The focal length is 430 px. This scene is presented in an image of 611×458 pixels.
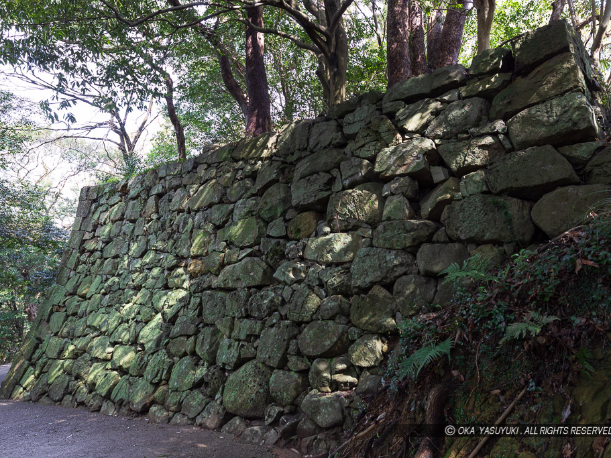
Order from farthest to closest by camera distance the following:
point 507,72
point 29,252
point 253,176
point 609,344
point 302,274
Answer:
point 29,252 > point 253,176 > point 302,274 > point 507,72 > point 609,344

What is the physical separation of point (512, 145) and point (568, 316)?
4.86ft

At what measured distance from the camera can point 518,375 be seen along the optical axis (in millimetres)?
2341

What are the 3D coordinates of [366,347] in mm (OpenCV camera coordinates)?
(484, 936, 3367)

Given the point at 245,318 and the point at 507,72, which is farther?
the point at 245,318

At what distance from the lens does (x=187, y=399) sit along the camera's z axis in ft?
14.9

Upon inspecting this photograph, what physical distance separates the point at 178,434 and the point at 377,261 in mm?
2562

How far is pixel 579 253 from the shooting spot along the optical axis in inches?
97.7

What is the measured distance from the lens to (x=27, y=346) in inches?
302

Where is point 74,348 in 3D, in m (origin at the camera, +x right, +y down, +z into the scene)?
(-3.57, 1.84, 6.60)

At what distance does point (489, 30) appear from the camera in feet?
15.9

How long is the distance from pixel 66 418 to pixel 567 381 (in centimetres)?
556

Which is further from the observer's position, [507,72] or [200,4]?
[200,4]

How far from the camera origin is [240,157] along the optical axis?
545cm

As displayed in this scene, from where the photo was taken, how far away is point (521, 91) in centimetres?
335

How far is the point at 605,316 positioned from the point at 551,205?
94 centimetres

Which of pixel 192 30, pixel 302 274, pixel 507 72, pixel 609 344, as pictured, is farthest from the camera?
pixel 192 30

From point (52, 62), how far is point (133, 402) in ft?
18.7

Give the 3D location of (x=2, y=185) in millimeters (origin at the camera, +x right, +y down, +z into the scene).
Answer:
(-7465, -1073, 10543)

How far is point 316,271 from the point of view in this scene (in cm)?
407

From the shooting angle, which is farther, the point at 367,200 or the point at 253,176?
the point at 253,176

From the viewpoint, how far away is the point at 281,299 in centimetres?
428

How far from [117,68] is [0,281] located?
10.2 m
